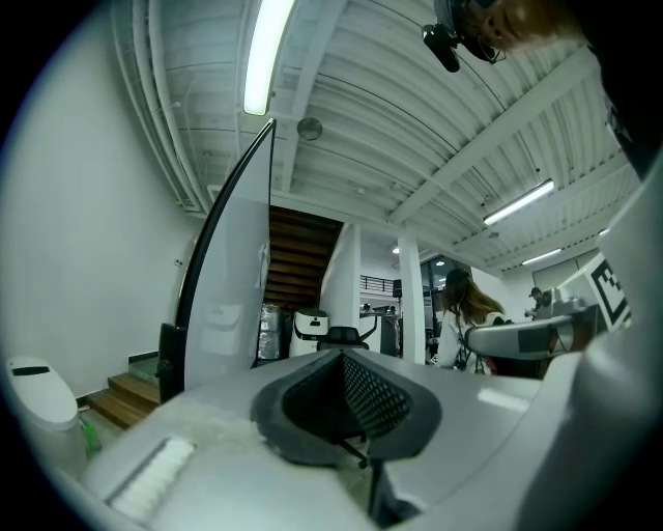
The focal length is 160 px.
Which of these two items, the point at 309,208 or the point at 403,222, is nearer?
the point at 309,208

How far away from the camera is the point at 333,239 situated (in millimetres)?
2675

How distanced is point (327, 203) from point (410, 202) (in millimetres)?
1159

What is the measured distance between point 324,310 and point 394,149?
2.715m

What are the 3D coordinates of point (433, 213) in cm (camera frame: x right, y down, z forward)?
(161.9, -88.1, 221.9)

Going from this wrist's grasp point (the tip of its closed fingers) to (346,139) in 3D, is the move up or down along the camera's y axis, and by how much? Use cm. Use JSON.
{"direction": "up", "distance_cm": 136.8}

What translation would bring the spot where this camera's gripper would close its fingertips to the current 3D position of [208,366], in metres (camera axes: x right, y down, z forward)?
(-0.289, 0.170, 0.152)

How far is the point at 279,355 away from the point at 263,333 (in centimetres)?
40.6

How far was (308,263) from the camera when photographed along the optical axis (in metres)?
2.901

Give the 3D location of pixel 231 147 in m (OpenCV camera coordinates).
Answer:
(-1.180, -1.384, 1.358)

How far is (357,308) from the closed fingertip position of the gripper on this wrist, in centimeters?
193.1

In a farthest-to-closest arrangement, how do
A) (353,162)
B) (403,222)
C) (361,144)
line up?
(403,222), (353,162), (361,144)

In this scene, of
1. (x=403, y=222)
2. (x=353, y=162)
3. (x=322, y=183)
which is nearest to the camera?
(x=353, y=162)

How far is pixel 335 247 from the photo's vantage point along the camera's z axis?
9.303 feet

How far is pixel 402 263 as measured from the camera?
7.778 ft

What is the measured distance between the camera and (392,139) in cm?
128.8

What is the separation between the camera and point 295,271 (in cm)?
295.9

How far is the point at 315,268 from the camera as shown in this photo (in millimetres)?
3129

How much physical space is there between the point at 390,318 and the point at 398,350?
54.1cm

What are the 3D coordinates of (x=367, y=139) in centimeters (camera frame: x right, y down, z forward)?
(34.4, -131.4, 132.8)

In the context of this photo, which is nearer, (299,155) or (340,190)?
(299,155)

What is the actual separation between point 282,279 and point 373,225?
6.465 ft

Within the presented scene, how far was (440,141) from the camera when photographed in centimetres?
117.1

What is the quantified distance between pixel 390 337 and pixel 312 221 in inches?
85.40

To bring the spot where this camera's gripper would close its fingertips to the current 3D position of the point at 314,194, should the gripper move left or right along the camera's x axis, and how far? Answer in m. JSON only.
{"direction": "left", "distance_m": 0.267}

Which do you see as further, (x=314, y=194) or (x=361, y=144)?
(x=314, y=194)

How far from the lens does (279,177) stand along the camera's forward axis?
1.843 m
